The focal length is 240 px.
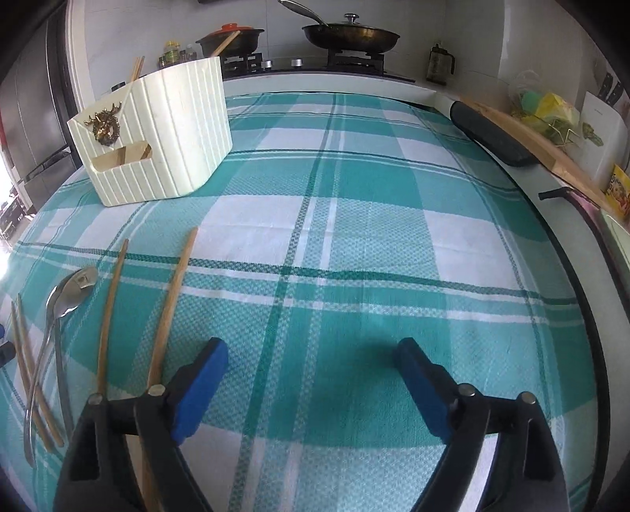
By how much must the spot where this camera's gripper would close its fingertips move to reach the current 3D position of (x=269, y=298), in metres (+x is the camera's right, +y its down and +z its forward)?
(-0.024, -0.022, 0.006)

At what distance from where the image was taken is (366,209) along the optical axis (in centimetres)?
18.3

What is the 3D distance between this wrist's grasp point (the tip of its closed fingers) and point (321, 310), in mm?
17

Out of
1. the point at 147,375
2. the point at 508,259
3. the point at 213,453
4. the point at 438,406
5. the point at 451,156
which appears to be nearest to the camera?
the point at 438,406

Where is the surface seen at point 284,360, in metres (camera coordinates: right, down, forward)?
(-0.013, 0.043, 0.113)

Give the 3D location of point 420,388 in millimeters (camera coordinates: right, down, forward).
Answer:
(42, 45, 78)

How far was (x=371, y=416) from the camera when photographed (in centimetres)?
9.4

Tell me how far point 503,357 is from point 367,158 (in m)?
0.23

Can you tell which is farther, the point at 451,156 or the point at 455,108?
the point at 455,108

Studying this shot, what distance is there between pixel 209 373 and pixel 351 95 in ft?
1.93

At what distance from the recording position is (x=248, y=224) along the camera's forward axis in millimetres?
174

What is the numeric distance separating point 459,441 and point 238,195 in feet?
0.71

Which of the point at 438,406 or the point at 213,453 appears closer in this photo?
the point at 438,406

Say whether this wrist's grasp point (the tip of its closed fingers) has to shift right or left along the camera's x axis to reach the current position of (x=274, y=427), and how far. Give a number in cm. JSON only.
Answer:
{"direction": "left", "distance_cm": 1.7}

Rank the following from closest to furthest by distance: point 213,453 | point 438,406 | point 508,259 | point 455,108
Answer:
point 438,406 < point 213,453 < point 508,259 < point 455,108

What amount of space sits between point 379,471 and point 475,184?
287 millimetres

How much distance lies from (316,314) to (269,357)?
0.111ft

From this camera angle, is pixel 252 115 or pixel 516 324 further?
pixel 252 115

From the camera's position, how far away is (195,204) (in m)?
0.19

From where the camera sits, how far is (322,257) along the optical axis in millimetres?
153

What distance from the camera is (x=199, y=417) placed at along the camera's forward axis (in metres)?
0.07

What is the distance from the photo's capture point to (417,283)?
13.9 centimetres

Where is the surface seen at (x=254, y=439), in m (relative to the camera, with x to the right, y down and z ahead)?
(-0.025, 0.076, 0.088)

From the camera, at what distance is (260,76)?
0.44m

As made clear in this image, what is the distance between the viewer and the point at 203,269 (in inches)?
5.85

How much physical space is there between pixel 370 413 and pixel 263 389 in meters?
0.05

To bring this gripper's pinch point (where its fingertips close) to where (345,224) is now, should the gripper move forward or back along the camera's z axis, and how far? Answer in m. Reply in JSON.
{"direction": "forward", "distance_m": 0.043}
